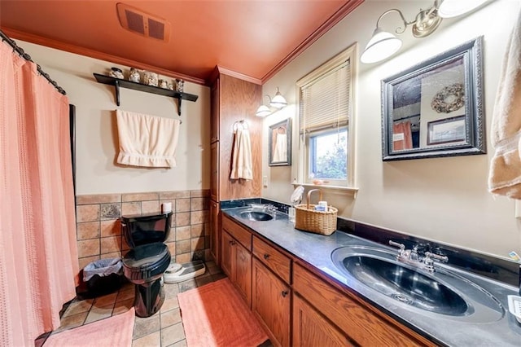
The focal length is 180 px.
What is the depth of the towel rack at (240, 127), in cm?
219.1
